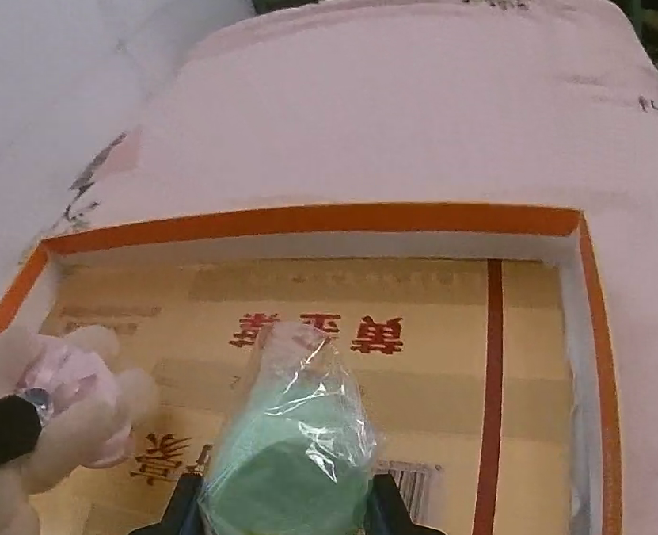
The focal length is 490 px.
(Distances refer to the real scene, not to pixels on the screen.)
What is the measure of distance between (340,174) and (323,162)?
2.1cm

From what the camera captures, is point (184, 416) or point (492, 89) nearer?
point (184, 416)

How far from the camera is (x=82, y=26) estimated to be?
460 millimetres

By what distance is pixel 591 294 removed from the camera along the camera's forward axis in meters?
0.165

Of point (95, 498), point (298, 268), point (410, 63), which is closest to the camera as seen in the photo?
point (95, 498)

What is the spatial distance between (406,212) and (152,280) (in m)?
0.143

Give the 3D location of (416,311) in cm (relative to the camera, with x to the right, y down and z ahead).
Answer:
(3.7, 1.8, 20.5)

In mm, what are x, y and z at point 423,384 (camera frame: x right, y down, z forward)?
(36, 43, 178)

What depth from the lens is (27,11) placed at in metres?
0.378

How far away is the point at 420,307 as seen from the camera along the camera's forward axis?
0.673 ft

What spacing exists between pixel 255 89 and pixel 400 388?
0.347m

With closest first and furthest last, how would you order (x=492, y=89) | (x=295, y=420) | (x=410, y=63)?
(x=295, y=420)
(x=492, y=89)
(x=410, y=63)

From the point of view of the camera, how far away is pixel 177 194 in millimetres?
331

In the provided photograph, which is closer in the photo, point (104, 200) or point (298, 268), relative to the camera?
point (298, 268)

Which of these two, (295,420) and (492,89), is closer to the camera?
(295,420)

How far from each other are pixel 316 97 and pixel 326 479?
344mm

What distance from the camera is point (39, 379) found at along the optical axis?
0.490 feet

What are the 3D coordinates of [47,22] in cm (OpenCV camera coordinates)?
(-28.1, -27.4, 40.6)

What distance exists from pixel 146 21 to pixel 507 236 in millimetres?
594

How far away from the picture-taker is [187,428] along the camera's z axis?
18.5 centimetres

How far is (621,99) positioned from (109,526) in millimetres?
422

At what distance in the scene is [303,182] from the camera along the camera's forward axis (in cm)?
30.0

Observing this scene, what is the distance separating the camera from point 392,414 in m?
0.171
